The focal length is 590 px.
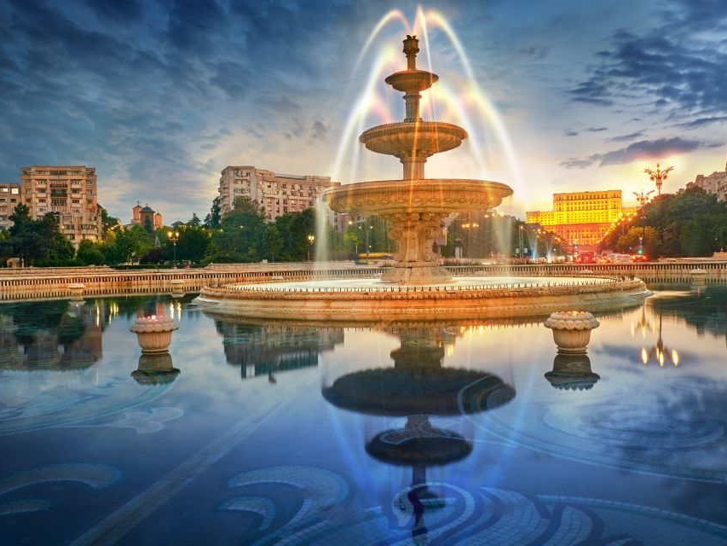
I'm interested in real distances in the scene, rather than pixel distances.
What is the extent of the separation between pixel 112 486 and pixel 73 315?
17.8 meters

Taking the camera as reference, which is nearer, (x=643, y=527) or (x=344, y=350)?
(x=643, y=527)

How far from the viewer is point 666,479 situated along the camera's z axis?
5.48 meters

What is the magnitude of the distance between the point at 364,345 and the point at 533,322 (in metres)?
6.19

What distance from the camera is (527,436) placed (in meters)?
6.73

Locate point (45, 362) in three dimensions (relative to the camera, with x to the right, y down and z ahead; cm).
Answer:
(-640, 179, 1187)

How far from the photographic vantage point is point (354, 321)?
17982 millimetres

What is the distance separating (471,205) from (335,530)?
20085 millimetres

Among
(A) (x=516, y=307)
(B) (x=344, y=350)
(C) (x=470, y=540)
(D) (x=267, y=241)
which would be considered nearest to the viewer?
(C) (x=470, y=540)

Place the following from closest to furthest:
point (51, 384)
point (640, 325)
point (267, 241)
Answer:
point (51, 384) → point (640, 325) → point (267, 241)

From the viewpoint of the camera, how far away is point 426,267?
984 inches

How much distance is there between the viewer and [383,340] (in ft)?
45.7

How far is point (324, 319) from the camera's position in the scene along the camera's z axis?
1853cm

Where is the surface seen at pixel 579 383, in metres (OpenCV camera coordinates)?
(3.38, 1.72, 9.29)

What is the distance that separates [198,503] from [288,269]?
47.0 meters

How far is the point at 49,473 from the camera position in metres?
5.86

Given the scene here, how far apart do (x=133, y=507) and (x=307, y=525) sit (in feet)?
5.11

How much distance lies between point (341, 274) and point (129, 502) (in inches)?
1645

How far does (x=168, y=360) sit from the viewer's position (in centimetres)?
1182

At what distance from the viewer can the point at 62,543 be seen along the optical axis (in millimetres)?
4491

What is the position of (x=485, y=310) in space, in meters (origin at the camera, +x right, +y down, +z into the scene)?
(3.83, 1.19, 18.67)

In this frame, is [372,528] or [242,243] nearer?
[372,528]

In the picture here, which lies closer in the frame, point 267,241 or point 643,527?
point 643,527
